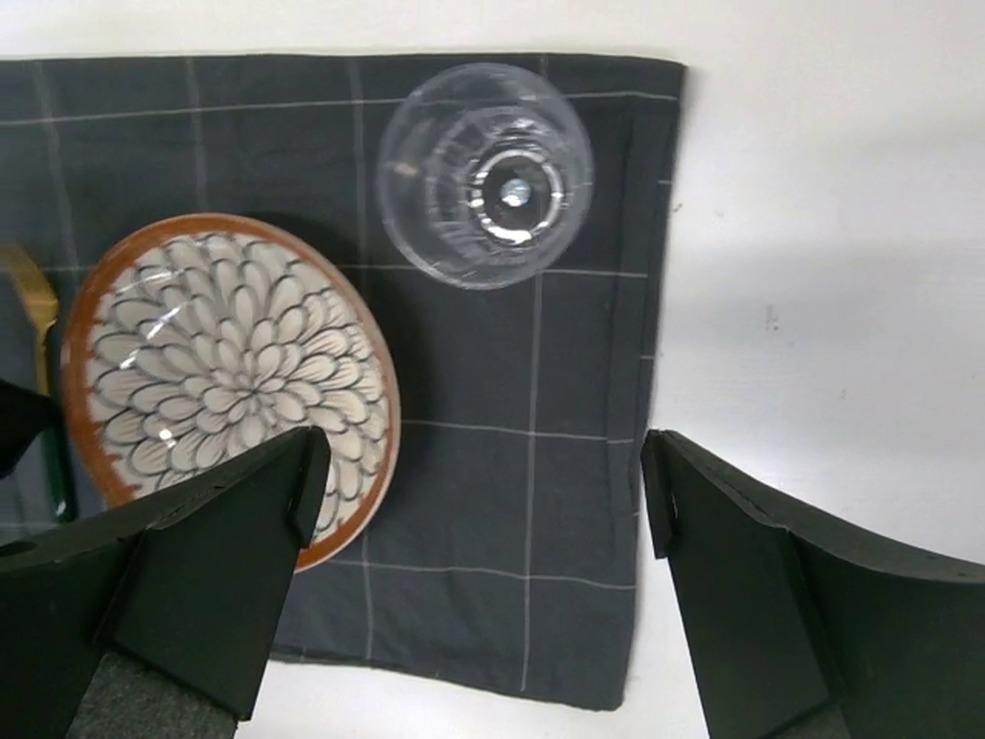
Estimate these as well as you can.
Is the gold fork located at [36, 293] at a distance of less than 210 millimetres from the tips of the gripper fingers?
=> No.
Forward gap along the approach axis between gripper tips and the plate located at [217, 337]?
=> 159 millimetres.
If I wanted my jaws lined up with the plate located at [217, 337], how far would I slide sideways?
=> Left: 166 millimetres.
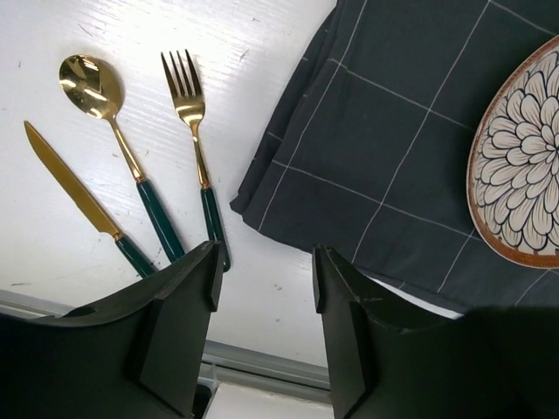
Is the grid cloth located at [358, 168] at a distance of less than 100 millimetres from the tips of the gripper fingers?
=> No.
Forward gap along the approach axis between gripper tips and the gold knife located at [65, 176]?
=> 119 millimetres.
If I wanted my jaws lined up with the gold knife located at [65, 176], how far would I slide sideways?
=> Left: 174 millimetres.
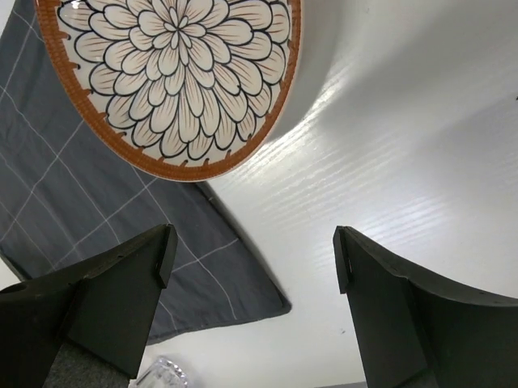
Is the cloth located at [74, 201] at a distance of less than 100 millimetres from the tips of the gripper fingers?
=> No.
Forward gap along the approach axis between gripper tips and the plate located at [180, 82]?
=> 140 millimetres.
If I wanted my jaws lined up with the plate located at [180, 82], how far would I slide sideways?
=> Left: 61 millimetres.
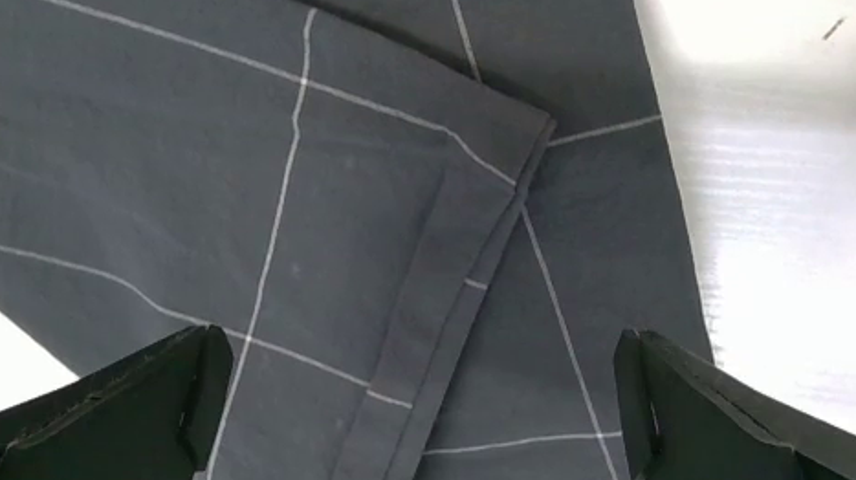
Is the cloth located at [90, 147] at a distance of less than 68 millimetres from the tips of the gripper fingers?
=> No.
